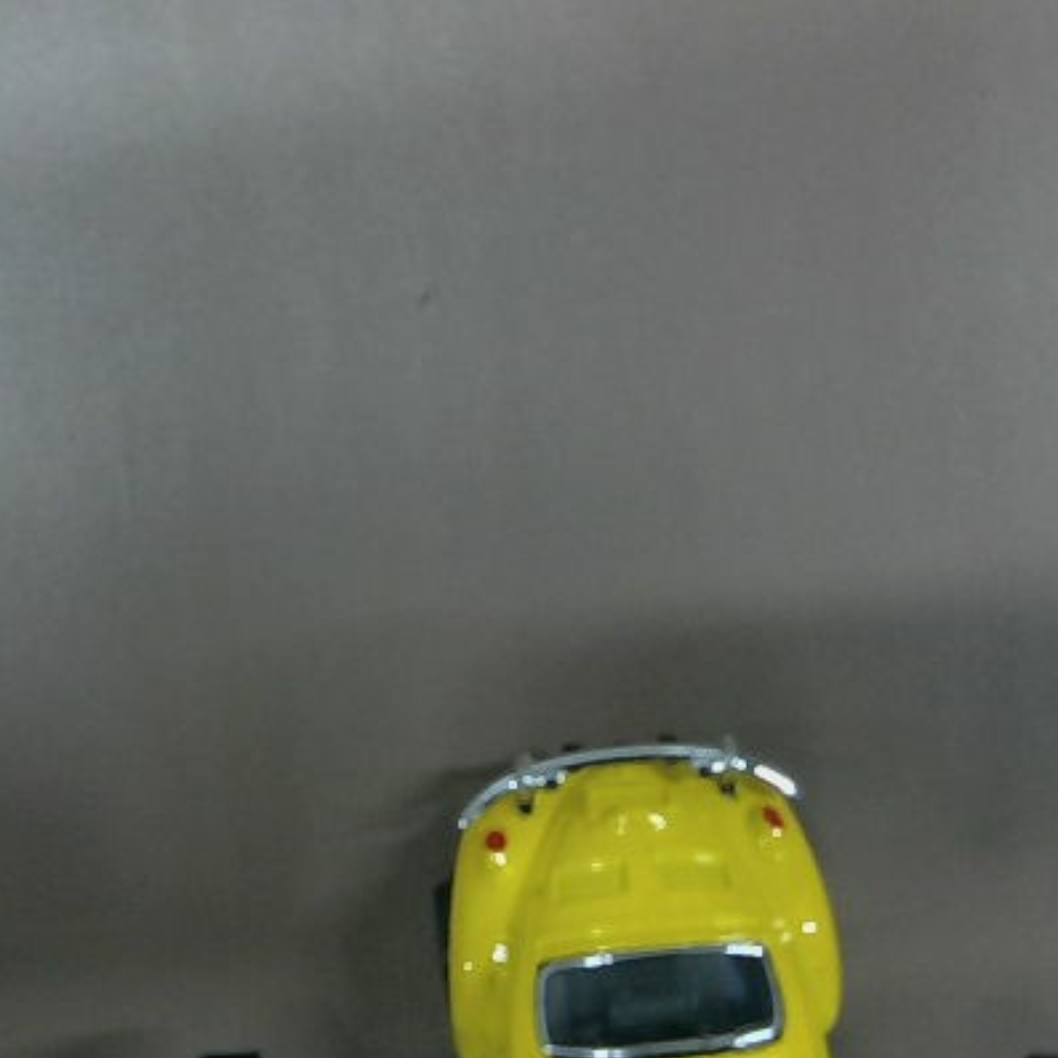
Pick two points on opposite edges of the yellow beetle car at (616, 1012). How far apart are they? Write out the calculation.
Physical size ≈ 4.4 cm
Edge pixels: (452, 1014), (838, 1010)
Apparent size = √((838 − 452)² + (1014 − 1010)²) = 386 px
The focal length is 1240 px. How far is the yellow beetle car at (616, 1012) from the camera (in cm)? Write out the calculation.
Depth = focal length × physical size / apparent size = 1240 × 4.4 / 386 = 14.1 cm
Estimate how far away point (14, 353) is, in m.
0.154
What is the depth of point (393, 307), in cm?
15.5
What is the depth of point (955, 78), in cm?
15.3
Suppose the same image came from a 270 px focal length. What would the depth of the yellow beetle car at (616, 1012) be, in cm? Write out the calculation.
Depth = focal length × physical size / apparent size = 270 × 4.4 / 386 = 3.1 cm
